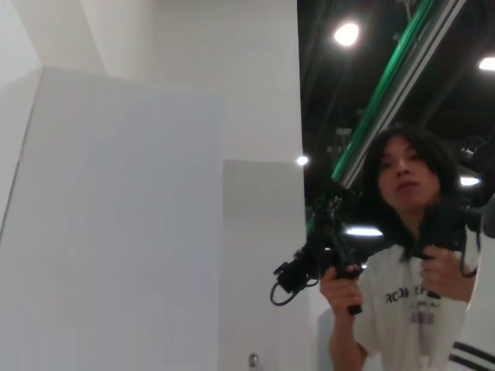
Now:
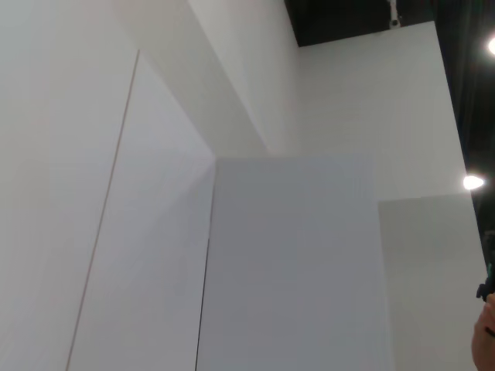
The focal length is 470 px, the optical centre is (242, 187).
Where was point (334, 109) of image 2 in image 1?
[188, 56]
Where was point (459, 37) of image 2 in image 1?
[312, 19]
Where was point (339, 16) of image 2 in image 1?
out of view
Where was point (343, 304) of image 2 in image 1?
[173, 252]
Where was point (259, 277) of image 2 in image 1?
[78, 214]
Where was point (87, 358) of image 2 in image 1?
out of view
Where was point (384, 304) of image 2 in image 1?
[216, 255]
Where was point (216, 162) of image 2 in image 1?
[41, 70]
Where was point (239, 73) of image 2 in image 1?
out of view
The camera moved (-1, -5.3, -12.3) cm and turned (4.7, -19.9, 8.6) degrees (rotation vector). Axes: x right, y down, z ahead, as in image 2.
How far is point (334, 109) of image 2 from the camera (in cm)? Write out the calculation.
Same point in image 1: (188, 56)
Lens distortion: small
With the camera's turn undone = (188, 56) rotated by (-4.7, 19.9, -8.6) degrees = (336, 93)
Disparity in y = 93 - 109 = -16 px
Pixels from centre = 93 - 187 = -94 px
Depth = (focal length * move down - pixels from centre * move ahead) / disparity = (470 * (-5.3) - (-94) * (-12.3)) / (-16) = (-2491 - 1156.2) / (-16) = -3647.2 / (-16) = 227.9 cm
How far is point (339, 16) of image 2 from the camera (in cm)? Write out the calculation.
Same point in image 1: out of view, so can't triangulate
Estimated depth ≈ 254.1 cm
